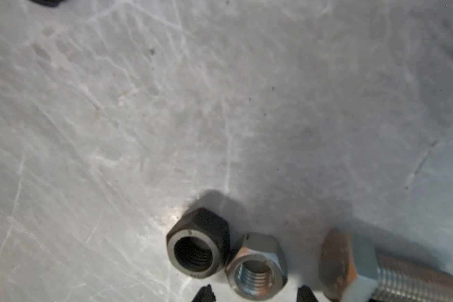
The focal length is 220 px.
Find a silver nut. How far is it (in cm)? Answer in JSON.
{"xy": [256, 271], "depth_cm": 9.9}
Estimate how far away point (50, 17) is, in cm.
8.0
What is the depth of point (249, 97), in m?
0.079
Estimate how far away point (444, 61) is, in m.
0.068
